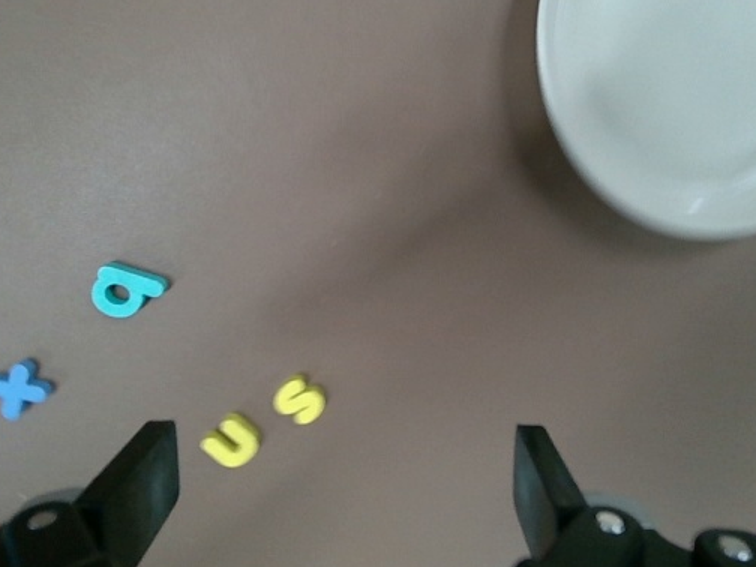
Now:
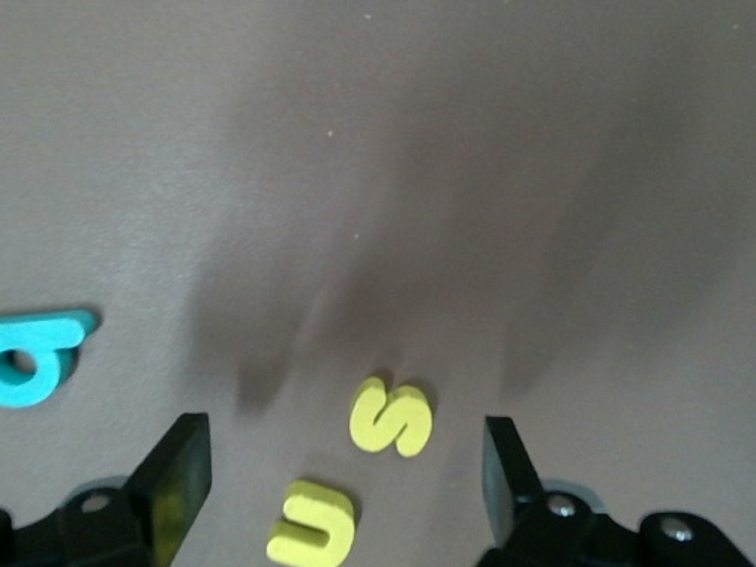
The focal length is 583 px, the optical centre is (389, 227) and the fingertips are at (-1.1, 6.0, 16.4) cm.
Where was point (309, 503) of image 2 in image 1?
[236, 427]
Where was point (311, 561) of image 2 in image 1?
[224, 458]
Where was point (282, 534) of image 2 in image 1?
[213, 437]
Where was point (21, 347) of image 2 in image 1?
[125, 285]
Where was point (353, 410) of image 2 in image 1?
[280, 389]
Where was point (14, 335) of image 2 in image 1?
[124, 278]
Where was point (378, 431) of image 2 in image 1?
[289, 404]
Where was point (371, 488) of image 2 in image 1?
[273, 432]
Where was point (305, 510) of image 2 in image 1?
[232, 430]
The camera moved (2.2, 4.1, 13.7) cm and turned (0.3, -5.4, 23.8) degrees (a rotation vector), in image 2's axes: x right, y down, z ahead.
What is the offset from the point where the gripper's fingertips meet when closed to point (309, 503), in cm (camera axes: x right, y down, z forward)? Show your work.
In image 1: (236, 427)
Lens distortion: small
With the camera's turn undone = (236, 427) rotated by (-0.3, 5.4, -23.8) degrees = (384, 461)
Parallax in x = 384 - 309 = 75 px
Pixels from centre = 384 - 389 = -5 px
Depth = (focal length · move right - pixels from centre · move ahead) / parallax = (583 · 2.2 - (-5) · 13.7) / 75 = (1282.6 - (-68.5)) / 75 = 1351.1 / 75 = 18.0 cm
Right of the camera = (x - centre x) · depth / focal length = (309 - 389) · 18.0 / 583 = -2.5 cm
Down from the camera = (y - centre y) · depth / focal length = (503 - 227) · 18.0 / 583 = 8.5 cm
From the fingertips = (right, down, depth) - fingertips = (-2.5, 8.5, 18.0) - (-1.1, 6.0, 16.4) = (-1.4, 2.5, 1.6) cm
Between the fingers? no
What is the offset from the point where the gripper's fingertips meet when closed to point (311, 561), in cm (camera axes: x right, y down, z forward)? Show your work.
In image 1: (224, 458)
Lens distortion: small
With the camera's turn undone = (224, 458) rotated by (-0.3, 5.4, -23.8) degrees = (386, 494)
Parallax in x = 386 - 311 = 75 px
Pixels from centre = 386 - 389 = -3 px
Depth = (focal length · move right - pixels from centre · move ahead) / parallax = (583 · 2.2 - (-3) · 13.7) / 75 = (1282.6 - (-41.1)) / 75 = 1323.7 / 75 = 17.6 cm
Right of the camera = (x - centre x) · depth / focal length = (311 - 389) · 17.6 / 583 = -2.4 cm
Down from the camera = (y - centre y) · depth / focal length = (561 - 227) · 17.6 / 583 = 10.1 cm
From the fingertips = (right, down, depth) - fingertips = (-2.4, 10.1, 17.6) - (-1.1, 6.0, 16.4) = (-1.3, 4.1, 1.2) cm
Between the fingers? no
